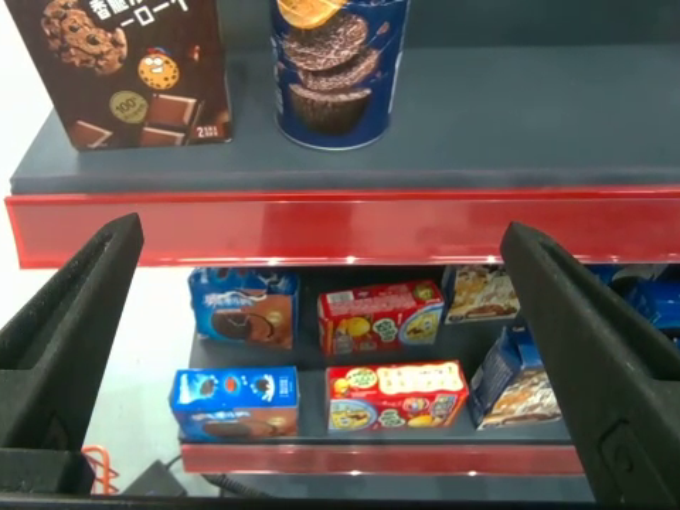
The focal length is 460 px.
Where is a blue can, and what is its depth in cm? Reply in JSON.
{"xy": [336, 36], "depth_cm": 19.9}
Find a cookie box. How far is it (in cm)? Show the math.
Pixel: (384, 395)
Edges: (329, 399), (466, 393)
Apparent size = sqrt((466 - 329)^2 + (399 - 393)^2) = 137 px
Physical size: about 14.3 cm
Depth = focal length * physical size / apparent size = 460 * 14.3 / 137 = 48.0 cm
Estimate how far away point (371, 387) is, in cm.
47.7
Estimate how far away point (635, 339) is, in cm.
8.6
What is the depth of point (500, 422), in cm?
51.1
